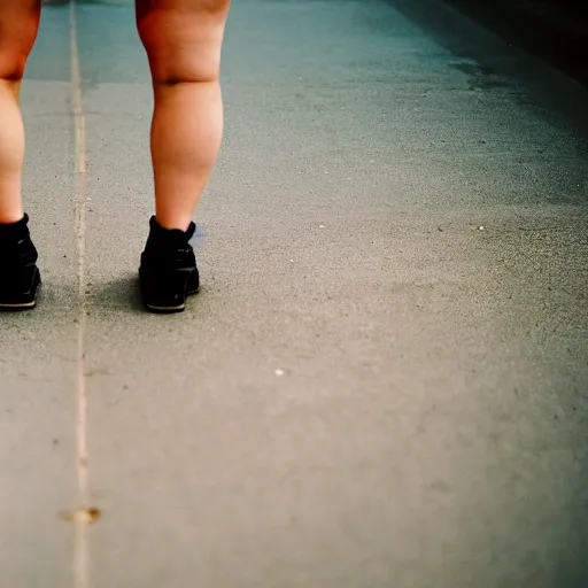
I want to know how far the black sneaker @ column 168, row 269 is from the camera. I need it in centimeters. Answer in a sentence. Looking through the camera, the black sneaker @ column 168, row 269 is about 216.1 cm away.
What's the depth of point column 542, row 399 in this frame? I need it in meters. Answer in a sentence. Measured from the camera, point column 542, row 399 is 2.029 m away.
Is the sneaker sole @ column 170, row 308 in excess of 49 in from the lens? yes
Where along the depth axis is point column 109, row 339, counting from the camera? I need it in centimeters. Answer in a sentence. The distance from the camera to point column 109, row 339 is 212.7 cm.
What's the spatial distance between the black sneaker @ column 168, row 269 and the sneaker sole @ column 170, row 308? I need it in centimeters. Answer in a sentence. The distance separating the black sneaker @ column 168, row 269 and the sneaker sole @ column 170, row 308 is roughly 7.7 cm.
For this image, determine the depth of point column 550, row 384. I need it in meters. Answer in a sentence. From the viewpoint of this photo, point column 550, row 384 is 2.063 m away.
